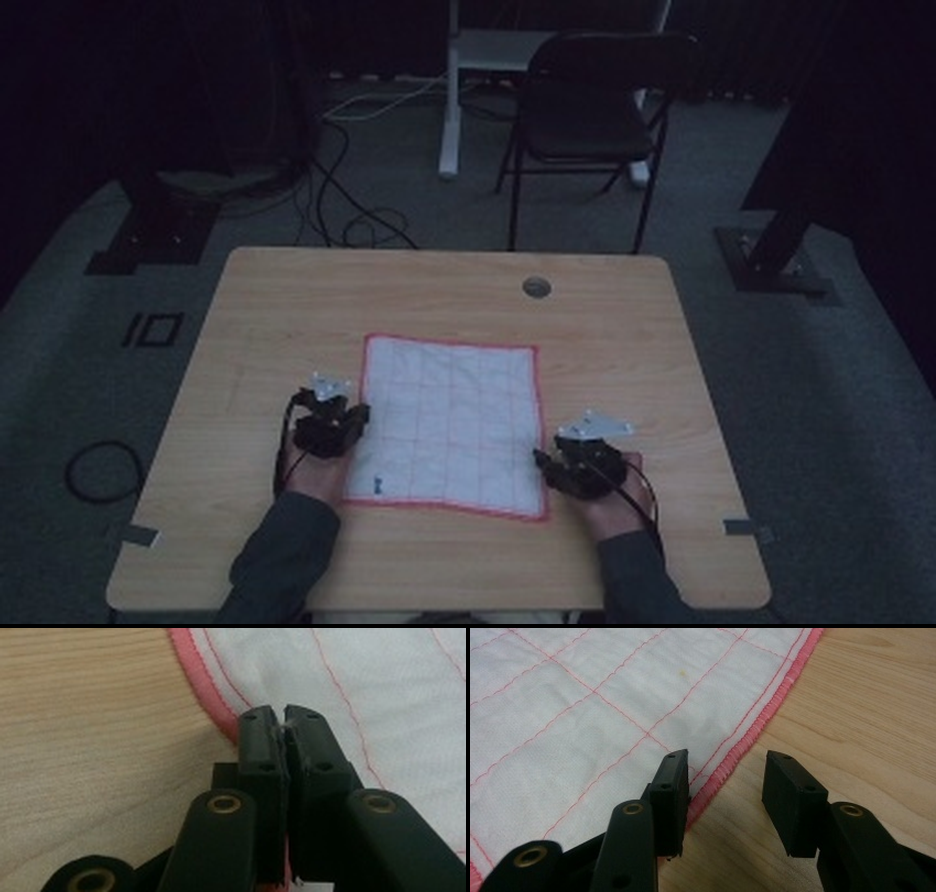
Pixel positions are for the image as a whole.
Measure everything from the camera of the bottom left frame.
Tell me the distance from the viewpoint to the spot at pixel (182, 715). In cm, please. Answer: around 11.7 cm
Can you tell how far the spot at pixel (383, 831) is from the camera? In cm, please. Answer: around 6.4 cm
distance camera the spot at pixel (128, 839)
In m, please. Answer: around 0.101 m
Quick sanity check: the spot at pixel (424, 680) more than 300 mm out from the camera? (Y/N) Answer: N
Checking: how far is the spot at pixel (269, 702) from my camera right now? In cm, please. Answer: around 11.5 cm
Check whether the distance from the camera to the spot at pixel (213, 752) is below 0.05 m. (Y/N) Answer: N
